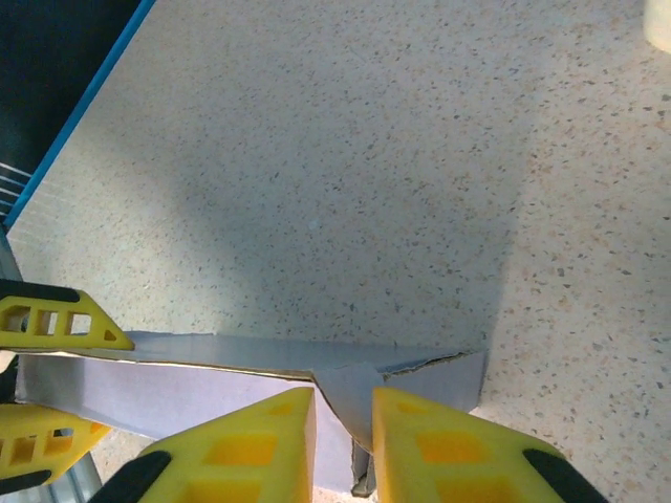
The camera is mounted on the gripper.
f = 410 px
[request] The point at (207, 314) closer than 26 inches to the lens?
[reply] yes
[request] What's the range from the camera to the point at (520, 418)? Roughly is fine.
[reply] about 8 inches
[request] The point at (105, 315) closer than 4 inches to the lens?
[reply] no
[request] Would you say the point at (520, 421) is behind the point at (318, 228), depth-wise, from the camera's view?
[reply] no
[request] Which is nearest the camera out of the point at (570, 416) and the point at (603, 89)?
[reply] the point at (570, 416)
